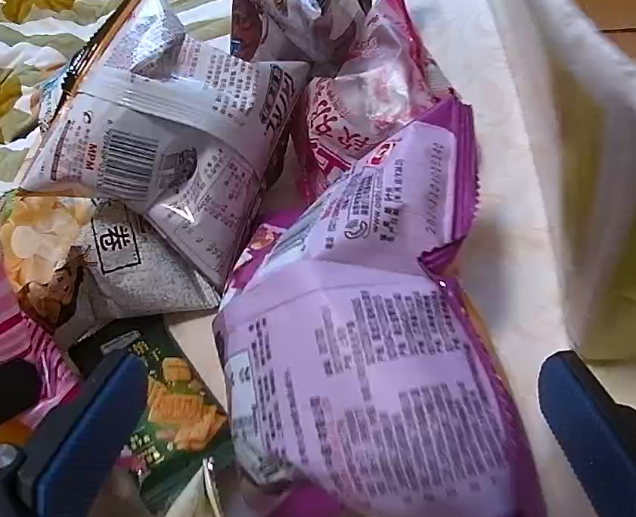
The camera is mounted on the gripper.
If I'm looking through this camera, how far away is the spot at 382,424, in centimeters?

Approx. 9.1 cm

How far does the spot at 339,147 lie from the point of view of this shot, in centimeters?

Approx. 18.1 cm

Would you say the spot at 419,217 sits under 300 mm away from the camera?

Yep

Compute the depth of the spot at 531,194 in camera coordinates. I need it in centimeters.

Approx. 17.2 cm

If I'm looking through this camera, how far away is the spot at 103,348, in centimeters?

Approx. 19.0 cm

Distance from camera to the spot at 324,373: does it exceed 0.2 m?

Nope

